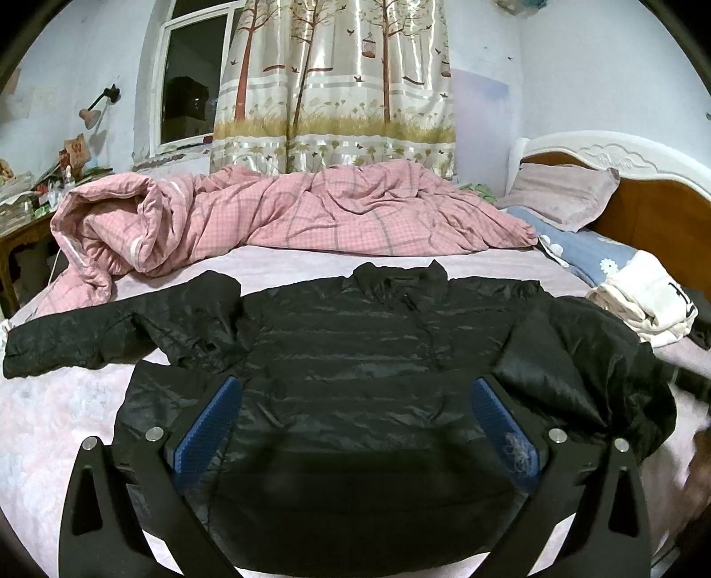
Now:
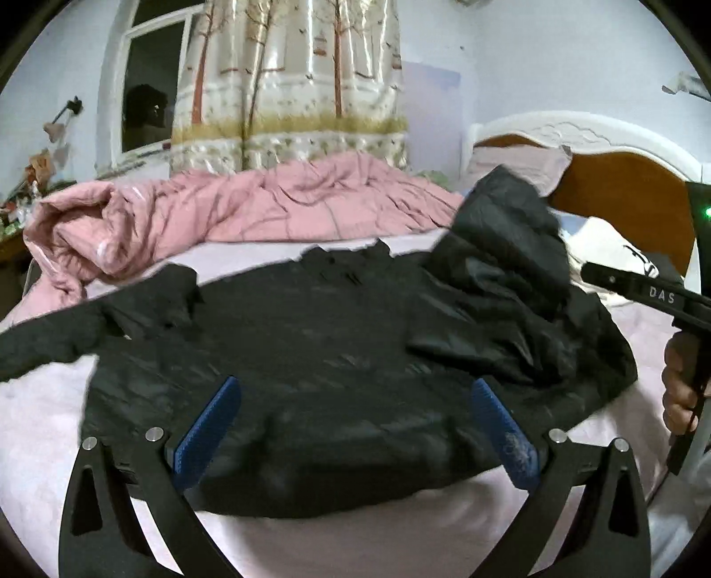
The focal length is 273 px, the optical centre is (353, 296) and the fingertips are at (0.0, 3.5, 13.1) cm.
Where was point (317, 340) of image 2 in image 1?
[368, 368]
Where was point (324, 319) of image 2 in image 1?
[379, 347]
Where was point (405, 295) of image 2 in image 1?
[465, 326]
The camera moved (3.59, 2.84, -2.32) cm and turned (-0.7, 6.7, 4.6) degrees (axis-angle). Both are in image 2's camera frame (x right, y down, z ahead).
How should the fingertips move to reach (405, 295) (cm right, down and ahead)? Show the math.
Match in image 1: (465, 326)
Lens distortion: too large to triangulate
Depth by eye: about 36.5 cm
Right of the camera = (x - centre x) * depth / focal length = (405 - 353) * 36.5 / 273 = 7.0 cm
Down from the camera = (y - centre y) * depth / focal length = (295 - 296) * 36.5 / 273 = -0.1 cm
From the fingertips = (right, down, depth) - fingertips = (7.0, -0.1, 36.5) - (0.0, 3.5, 13.1) = (7.0, -3.6, 23.4) cm
If I closed now, would that point be between the fingertips? no
